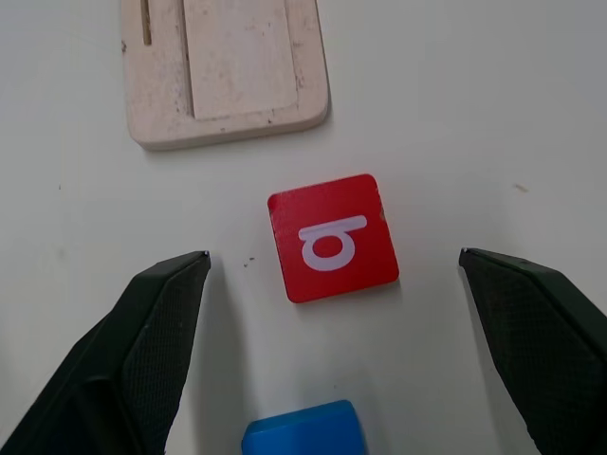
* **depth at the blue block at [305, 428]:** 104 millimeters
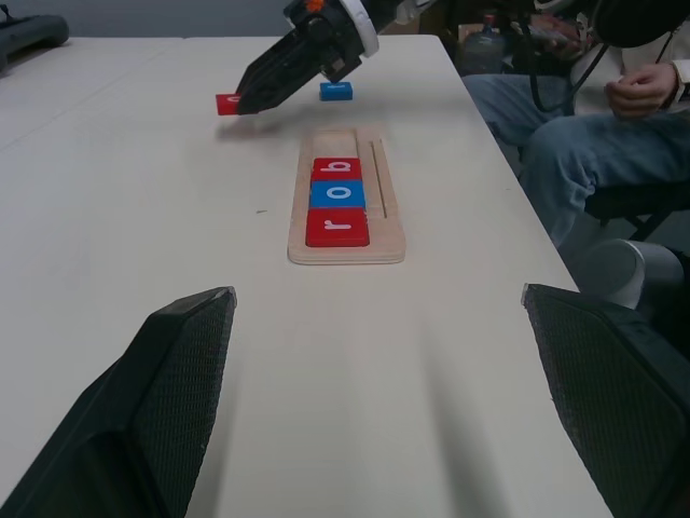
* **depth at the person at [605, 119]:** 877 millimeters
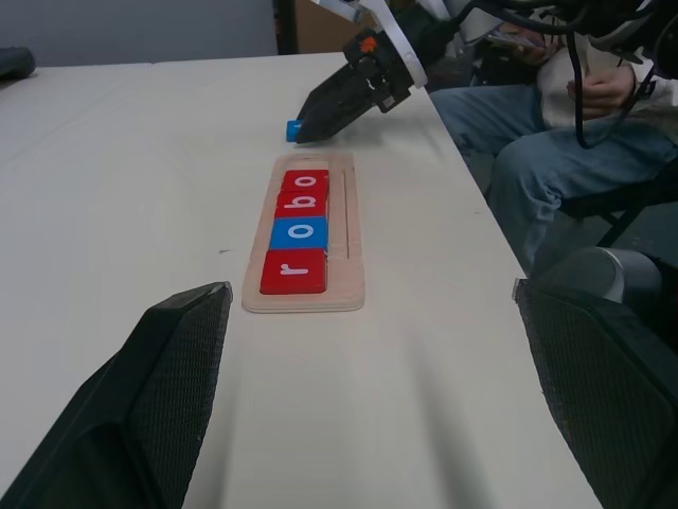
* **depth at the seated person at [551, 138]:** 875 millimeters
